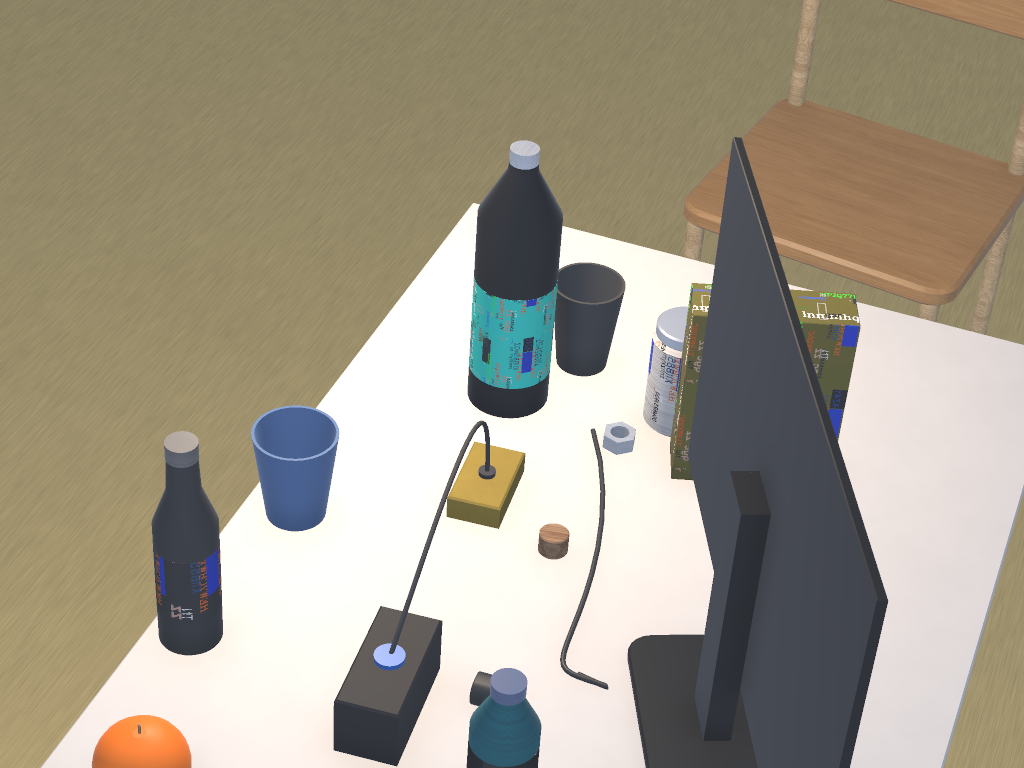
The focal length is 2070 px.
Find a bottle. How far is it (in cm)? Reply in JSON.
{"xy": [514, 290], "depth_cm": 212.5}
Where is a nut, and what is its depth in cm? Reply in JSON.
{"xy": [619, 438], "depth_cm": 218.3}
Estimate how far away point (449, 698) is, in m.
1.895
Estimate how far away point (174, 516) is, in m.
1.828
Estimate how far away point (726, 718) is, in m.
1.842
